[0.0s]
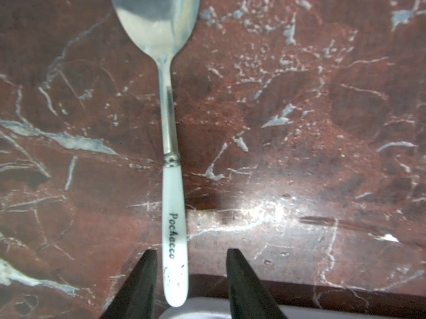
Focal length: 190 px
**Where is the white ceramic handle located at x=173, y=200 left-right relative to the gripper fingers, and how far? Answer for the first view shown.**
left 9 mm

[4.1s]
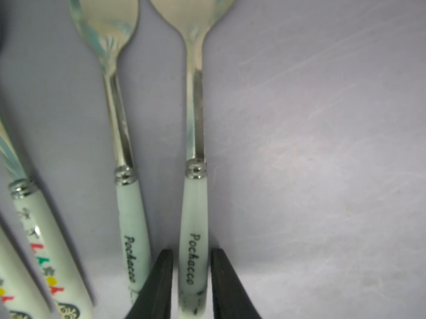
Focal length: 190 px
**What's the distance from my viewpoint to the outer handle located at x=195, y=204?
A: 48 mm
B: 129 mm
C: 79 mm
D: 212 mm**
C

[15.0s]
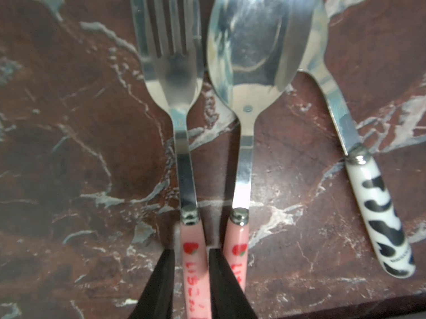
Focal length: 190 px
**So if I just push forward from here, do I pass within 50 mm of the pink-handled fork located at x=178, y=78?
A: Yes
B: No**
B

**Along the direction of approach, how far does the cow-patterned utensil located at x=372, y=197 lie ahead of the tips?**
6 mm

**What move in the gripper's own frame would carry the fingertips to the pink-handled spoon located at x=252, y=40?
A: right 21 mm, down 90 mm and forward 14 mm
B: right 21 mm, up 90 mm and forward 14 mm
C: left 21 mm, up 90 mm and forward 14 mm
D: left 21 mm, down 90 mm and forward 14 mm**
B

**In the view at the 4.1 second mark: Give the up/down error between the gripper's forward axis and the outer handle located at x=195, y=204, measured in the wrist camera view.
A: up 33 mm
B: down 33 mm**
A

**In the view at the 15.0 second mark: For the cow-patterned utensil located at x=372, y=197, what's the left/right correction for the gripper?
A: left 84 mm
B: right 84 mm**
B

